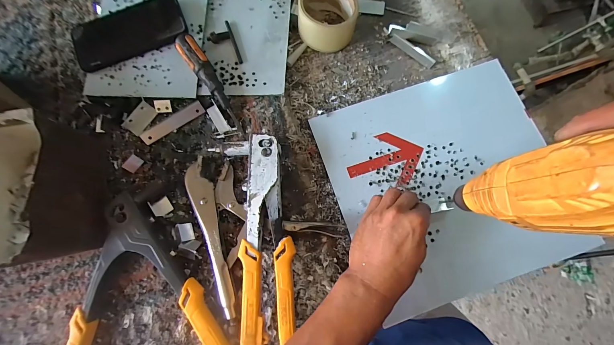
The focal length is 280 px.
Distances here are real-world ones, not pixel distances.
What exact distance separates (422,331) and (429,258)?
0.20 metres

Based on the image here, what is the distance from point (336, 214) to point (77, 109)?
412mm

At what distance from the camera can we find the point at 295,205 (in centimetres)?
36.1

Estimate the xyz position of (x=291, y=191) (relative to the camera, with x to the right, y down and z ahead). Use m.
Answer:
(-0.021, 0.025, 0.364)

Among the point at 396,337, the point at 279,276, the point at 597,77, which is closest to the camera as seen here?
the point at 279,276

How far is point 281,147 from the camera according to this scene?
375 mm

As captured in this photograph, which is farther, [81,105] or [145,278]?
[81,105]

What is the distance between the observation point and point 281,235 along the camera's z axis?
1.075ft

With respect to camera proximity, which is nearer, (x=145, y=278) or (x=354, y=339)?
(x=354, y=339)

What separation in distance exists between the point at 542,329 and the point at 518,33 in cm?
155.6

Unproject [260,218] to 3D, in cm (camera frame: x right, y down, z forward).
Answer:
(-5.6, 5.5, 32.8)

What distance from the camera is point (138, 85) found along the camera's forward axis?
40.6cm

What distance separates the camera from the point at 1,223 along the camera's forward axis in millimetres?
335

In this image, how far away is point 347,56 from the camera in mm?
432

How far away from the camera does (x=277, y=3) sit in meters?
0.44

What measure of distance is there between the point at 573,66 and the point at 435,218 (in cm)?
155.2

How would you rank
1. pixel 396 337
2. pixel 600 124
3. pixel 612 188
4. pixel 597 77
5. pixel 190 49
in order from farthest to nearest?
pixel 597 77, pixel 396 337, pixel 190 49, pixel 600 124, pixel 612 188

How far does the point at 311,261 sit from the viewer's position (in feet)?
1.13

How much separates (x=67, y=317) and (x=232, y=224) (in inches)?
8.89

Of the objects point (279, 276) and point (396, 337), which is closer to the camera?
point (279, 276)

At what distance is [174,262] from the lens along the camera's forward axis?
0.34 meters

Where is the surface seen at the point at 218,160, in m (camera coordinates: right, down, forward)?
(-0.123, -0.017, 0.387)

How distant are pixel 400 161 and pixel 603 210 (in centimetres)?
24.4
